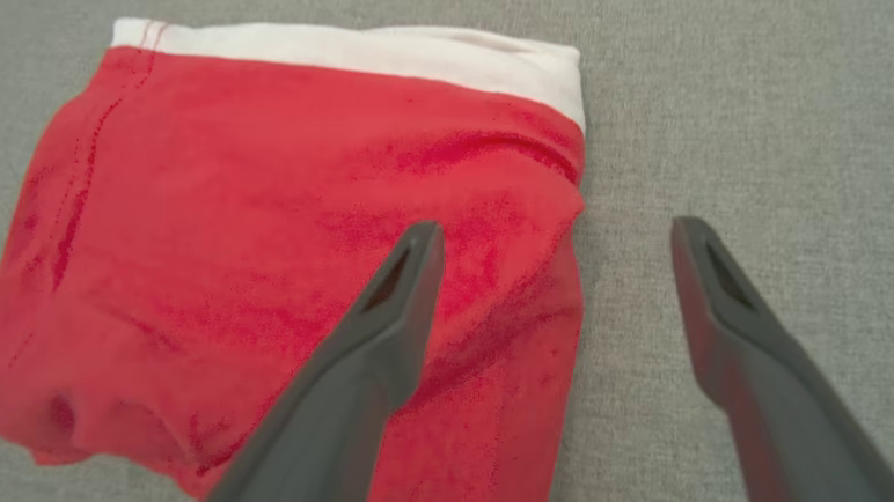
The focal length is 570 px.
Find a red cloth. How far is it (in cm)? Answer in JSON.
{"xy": [257, 237], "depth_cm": 15.7}
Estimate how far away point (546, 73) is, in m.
0.18
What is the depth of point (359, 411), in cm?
7.1
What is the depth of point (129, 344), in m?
0.14
